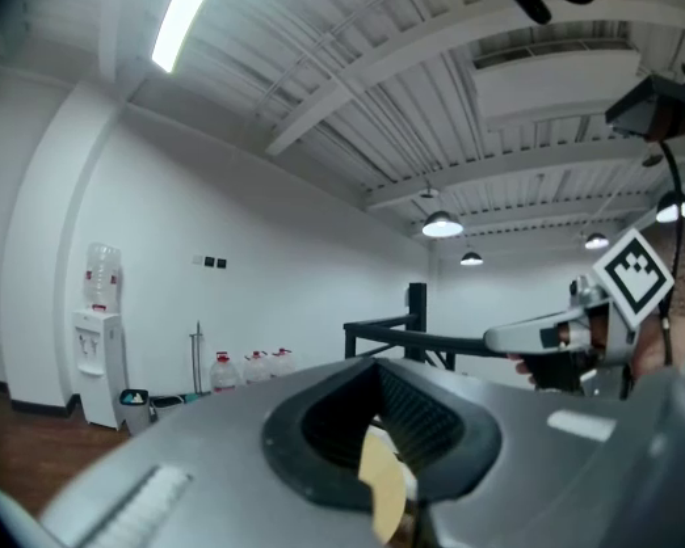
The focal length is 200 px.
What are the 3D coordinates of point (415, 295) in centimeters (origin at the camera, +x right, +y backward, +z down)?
(75.6, -197.4, 23.2)

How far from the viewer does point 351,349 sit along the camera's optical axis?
117.2cm

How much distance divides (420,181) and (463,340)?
2.649 meters

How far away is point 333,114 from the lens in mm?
1746

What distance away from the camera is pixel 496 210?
342.0 centimetres

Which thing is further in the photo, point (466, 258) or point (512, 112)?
point (466, 258)

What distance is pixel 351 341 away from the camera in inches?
46.34

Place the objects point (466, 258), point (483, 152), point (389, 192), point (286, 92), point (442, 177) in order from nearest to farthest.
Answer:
point (286, 92), point (483, 152), point (442, 177), point (389, 192), point (466, 258)

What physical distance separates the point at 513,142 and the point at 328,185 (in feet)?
8.377

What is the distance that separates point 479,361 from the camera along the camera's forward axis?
166.20 inches

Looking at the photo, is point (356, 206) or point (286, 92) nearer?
point (286, 92)

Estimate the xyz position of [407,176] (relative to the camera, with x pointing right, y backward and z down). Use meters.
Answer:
(0.978, -2.752, -1.523)

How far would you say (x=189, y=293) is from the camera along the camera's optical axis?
1.586 m

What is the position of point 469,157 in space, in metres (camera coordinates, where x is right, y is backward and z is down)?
(1.668, -2.089, -1.578)

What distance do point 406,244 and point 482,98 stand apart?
12.378 ft

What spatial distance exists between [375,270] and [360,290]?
0.596 meters

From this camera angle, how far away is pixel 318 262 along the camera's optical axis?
267.8cm

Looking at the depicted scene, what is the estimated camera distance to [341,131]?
199.3 cm

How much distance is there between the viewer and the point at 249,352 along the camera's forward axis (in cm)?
196.1

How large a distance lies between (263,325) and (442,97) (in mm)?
2959

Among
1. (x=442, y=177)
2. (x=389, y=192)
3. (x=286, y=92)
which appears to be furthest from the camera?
(x=389, y=192)

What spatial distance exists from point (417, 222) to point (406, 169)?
7.680 feet

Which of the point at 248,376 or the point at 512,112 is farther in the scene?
the point at 248,376
